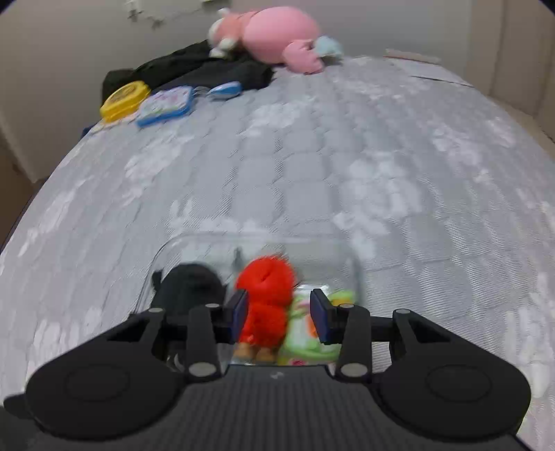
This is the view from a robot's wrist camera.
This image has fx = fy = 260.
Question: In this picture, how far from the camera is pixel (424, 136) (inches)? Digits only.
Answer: 16.8

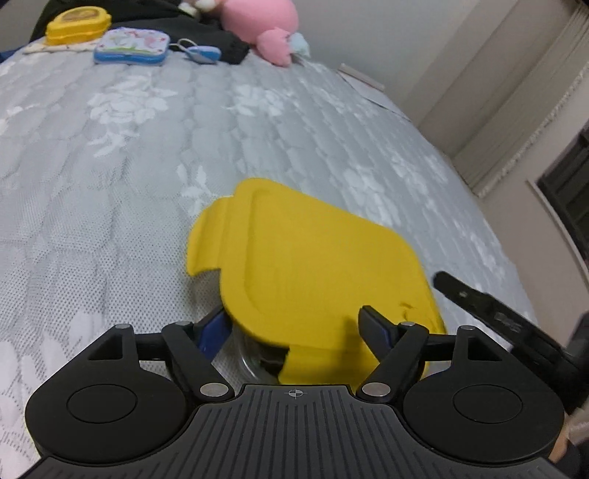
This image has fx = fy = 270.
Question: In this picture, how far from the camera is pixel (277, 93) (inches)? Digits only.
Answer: 21.4

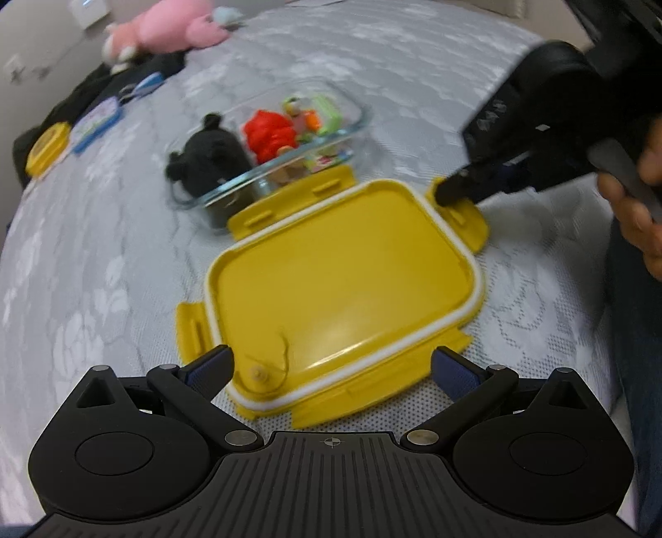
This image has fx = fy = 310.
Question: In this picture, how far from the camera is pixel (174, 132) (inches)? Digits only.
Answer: 16.0

